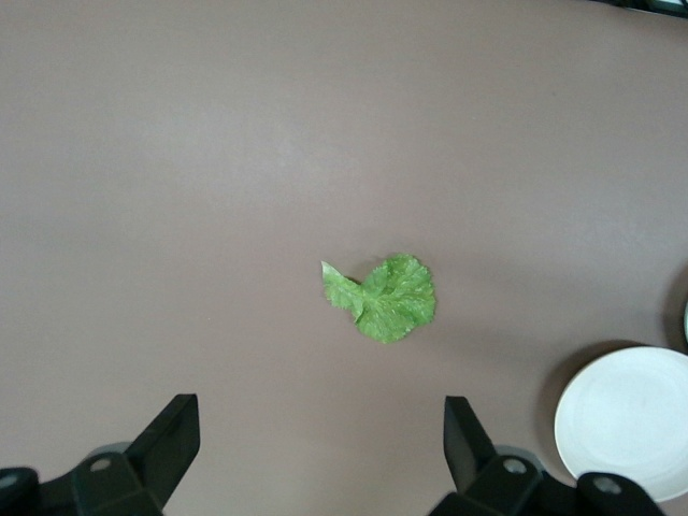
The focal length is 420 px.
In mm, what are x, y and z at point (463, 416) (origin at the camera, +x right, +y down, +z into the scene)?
(37, 49, 132)

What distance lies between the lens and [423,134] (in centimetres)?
56.5

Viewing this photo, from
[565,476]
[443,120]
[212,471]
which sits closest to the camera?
[443,120]

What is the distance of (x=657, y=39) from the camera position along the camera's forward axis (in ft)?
1.73

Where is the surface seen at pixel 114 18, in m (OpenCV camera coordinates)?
(-0.327, -0.342, 0.579)

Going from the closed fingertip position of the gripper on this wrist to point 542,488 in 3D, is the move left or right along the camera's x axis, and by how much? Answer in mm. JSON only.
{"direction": "right", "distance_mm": 57}

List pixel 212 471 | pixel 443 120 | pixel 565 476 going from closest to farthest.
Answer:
pixel 443 120
pixel 565 476
pixel 212 471

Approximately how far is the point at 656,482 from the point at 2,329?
39.36 inches

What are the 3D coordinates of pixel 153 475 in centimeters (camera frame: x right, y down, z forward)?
(-5.5, 6.1, 11.7)

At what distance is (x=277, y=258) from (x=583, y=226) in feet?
1.39

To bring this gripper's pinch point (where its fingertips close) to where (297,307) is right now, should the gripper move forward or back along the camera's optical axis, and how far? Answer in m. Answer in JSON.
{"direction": "forward", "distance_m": 0.445}

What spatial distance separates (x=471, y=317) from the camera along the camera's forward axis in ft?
1.94

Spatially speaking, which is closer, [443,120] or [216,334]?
[443,120]

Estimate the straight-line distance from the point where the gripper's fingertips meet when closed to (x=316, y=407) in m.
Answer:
0.49

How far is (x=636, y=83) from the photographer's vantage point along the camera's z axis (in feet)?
1.76

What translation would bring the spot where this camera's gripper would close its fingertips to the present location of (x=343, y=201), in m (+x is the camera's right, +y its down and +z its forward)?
(0.005, -0.148, 0.421)

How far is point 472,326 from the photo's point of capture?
59.1 centimetres

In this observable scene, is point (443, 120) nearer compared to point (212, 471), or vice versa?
point (443, 120)

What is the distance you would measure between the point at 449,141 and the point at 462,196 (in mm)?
76

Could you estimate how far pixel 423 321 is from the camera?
592 mm

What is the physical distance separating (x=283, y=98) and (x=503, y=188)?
0.33 m

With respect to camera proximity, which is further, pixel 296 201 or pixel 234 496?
pixel 234 496

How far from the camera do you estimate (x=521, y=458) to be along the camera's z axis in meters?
0.11

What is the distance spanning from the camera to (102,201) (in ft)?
2.01

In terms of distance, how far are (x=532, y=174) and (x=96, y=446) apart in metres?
0.78

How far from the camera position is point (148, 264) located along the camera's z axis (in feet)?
2.03

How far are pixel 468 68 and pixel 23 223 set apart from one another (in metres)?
0.69
